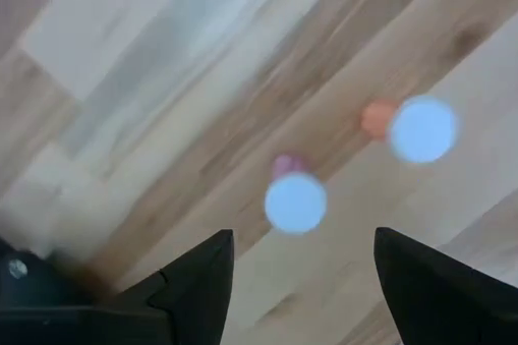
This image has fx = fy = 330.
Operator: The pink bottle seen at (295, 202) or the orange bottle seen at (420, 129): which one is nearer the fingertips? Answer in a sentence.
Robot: Between the pink bottle seen at (295, 202) and the orange bottle seen at (420, 129), the end effector is closest to the pink bottle.
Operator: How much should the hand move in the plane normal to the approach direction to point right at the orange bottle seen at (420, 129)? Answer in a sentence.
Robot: In gripper coordinates, pointing the fingers straight at the orange bottle seen at (420, 129) calls for a shift of 1.9 inches right and 1.2 inches up.
